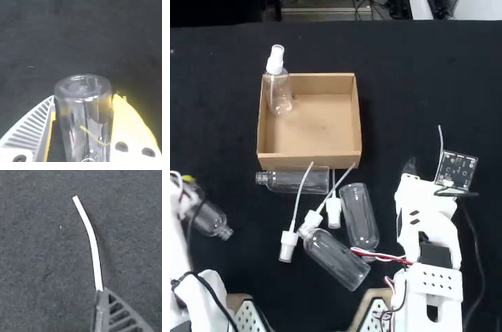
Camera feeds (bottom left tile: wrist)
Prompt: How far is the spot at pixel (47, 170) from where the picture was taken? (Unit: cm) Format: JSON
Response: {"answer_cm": 26.6}

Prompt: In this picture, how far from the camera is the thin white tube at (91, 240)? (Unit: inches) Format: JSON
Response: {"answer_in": 9.1}

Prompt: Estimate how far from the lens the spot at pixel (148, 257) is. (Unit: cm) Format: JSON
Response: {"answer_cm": 22.7}

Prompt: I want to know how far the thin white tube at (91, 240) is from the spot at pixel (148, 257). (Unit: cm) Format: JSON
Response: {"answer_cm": 3.3}

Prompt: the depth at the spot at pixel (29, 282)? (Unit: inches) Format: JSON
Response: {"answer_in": 8.4}

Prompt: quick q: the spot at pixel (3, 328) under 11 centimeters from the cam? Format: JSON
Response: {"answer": false}

